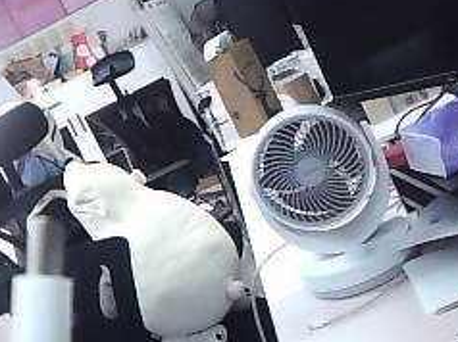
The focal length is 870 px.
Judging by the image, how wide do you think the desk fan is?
around 0.21 meters

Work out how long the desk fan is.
around 0.32 meters

